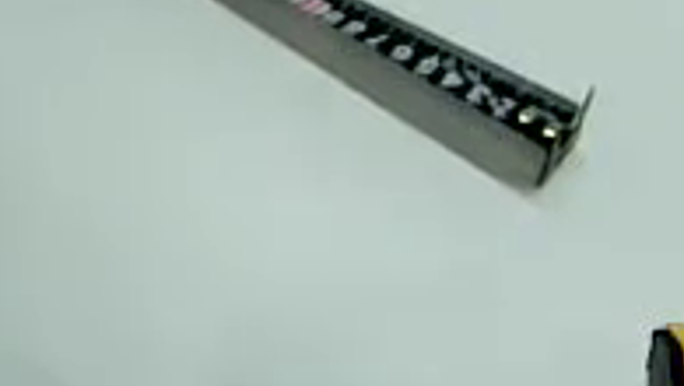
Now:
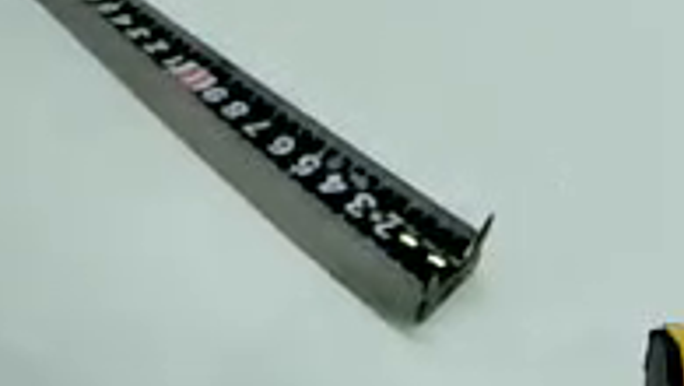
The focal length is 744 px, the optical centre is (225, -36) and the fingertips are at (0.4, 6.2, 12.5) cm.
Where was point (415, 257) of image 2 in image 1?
[532, 130]
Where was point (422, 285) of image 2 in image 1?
[544, 151]
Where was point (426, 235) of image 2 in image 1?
[538, 111]
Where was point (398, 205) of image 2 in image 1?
[509, 92]
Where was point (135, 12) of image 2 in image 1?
out of view
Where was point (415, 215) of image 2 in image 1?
[526, 98]
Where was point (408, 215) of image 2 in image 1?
[520, 99]
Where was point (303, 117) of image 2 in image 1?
[416, 29]
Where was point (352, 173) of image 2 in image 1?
[466, 70]
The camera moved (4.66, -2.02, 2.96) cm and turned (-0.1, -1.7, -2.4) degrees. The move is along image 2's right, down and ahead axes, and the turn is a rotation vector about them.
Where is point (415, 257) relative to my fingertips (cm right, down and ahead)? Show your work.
In image 1: (532, 130)
Lens distortion: too large to triangulate
Estimated depth ~ 16.8 cm
Right of the camera ~ 4.6 cm
Down from the camera ~ 7.2 cm
From the fingertips = (right, down, depth) - fingertips = (4.6, 7.2, 16.8) - (0.4, 6.2, 12.5) = (4.2, 1.0, 4.3) cm
Is that point where the fingertips would close? no
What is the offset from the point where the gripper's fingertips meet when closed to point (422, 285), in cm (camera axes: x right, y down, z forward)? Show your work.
In image 1: (544, 151)
Lens distortion: too large to triangulate
Estimated depth ~ 16.2 cm
Right of the camera ~ 4.7 cm
Down from the camera ~ 7.7 cm
From the fingertips = (right, down, depth) - fingertips = (4.7, 7.7, 16.2) - (0.4, 6.2, 12.5) = (4.3, 1.5, 3.7) cm
Is that point where the fingertips would close? no
